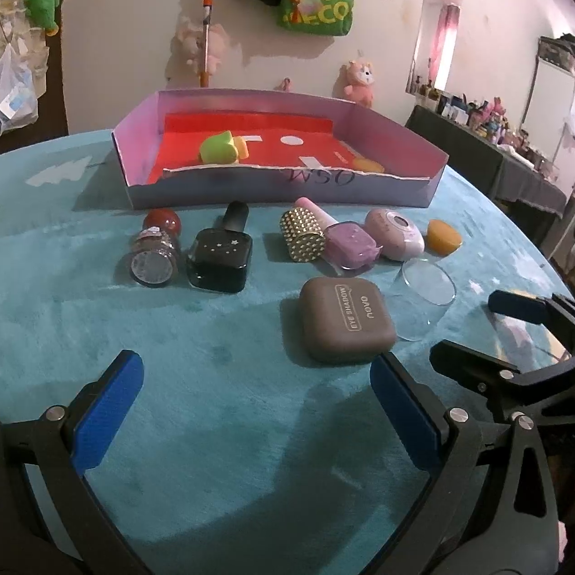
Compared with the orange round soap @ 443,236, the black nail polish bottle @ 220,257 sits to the left in the photo.
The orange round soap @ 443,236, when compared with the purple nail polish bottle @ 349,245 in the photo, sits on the right.
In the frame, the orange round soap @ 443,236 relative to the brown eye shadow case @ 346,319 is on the right.
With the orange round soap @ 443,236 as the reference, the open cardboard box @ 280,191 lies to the left in the picture.
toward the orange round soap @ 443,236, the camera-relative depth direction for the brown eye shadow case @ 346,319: farther
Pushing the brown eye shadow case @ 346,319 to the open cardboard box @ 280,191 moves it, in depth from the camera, farther
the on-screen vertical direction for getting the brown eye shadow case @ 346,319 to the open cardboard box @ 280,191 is up
